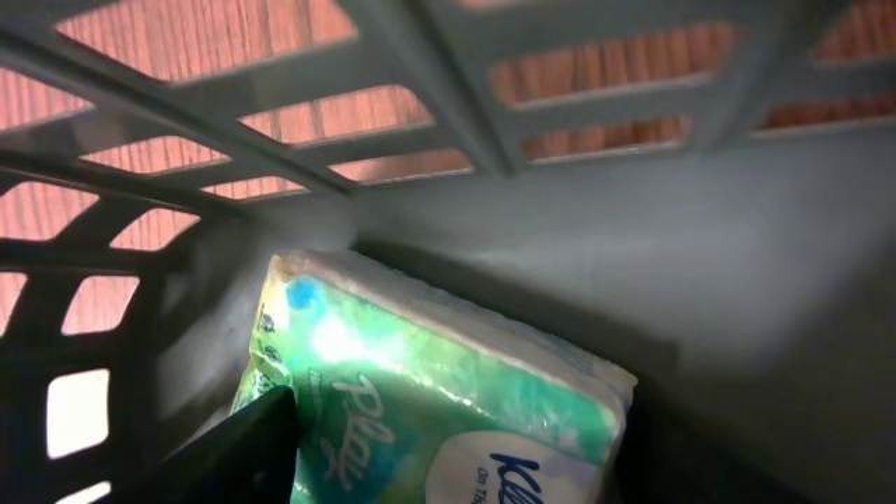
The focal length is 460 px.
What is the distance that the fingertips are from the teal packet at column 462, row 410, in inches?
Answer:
approximately 0.8 in
